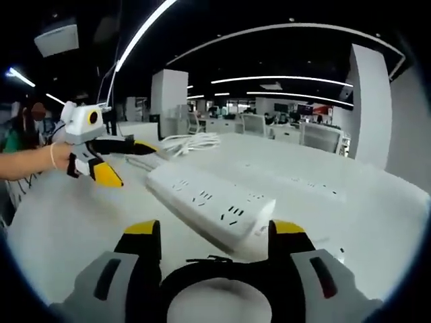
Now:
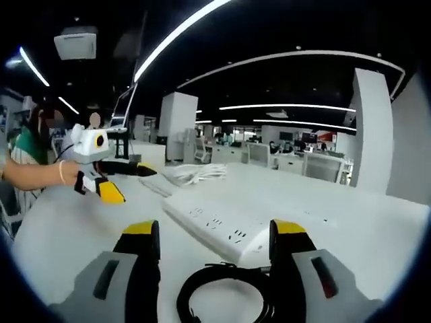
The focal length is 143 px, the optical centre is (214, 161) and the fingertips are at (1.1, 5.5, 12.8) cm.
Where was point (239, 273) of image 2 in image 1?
[235, 269]
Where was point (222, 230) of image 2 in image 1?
[213, 207]
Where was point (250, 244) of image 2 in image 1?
[248, 225]
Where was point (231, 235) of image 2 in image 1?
[224, 214]
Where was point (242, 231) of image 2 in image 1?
[239, 208]
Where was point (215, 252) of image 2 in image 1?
[205, 235]
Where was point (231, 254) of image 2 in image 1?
[225, 237]
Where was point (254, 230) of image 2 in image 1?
[253, 206]
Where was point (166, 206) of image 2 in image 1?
[148, 180]
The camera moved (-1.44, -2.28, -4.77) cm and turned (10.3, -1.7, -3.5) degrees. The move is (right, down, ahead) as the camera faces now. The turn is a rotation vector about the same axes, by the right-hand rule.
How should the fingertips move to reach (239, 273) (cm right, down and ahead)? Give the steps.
Same point in image 1: (235, 269)
Lens distortion: too large to triangulate
Depth by eye ~ 12.0 cm
Right of the camera ~ 2.8 cm
Down from the camera ~ 12.4 cm
Offset = (right, down, depth) - fingertips = (2.8, 12.4, 12.0) - (1.1, 5.5, 12.8) = (1.7, 6.9, -0.8) cm
Between the fingers? no
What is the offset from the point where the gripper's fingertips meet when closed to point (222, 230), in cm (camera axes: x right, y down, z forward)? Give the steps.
Same point in image 1: (213, 207)
Lens distortion: small
Without the rotation = (213, 207) rotated by (-10.3, 1.7, 3.5) degrees = (213, 237)
Parallax in x = 213 - 222 = -9 px, too small to triangulate
Depth by eye ~ 20.3 cm
Right of the camera ~ 1.2 cm
Down from the camera ~ 10.7 cm
Offset = (right, down, depth) - fingertips = (1.2, 10.7, 20.3) - (1.1, 5.5, 12.8) = (0.1, 5.2, 7.5) cm
Between the fingers? no
